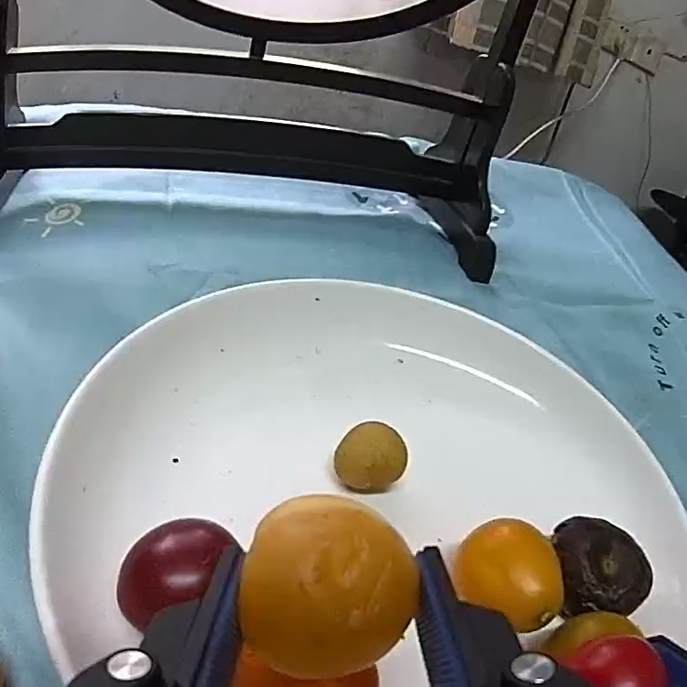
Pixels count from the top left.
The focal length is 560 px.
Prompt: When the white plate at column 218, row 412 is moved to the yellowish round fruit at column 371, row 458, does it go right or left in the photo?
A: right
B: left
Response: A

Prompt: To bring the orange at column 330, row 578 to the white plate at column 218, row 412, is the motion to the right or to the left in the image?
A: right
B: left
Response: B

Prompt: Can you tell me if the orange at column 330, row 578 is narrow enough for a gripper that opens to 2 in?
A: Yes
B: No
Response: A

